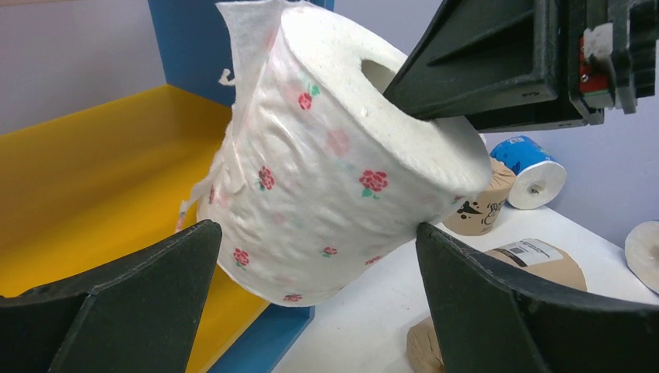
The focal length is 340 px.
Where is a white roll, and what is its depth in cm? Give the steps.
Position in the image: (641, 242)
Edge pixels: (641, 223), (641, 281)
Size in pixels = 281 - 223 = 58 px
True size ≈ 9.2 cm
Distance from the camera = focal length × true size / size in pixels = 340 × 9.2 / 58 = 53.9 cm
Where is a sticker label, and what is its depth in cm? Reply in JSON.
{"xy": [529, 252], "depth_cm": 43.8}
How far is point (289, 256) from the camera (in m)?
0.15
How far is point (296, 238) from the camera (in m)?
0.14
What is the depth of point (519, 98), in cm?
11.7
